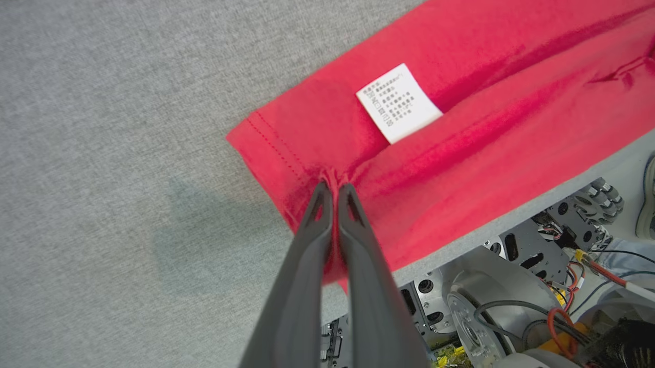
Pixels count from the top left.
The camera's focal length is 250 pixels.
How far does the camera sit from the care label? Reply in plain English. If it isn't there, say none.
The distance from the camera to the care label comes out to 12.9 centimetres.

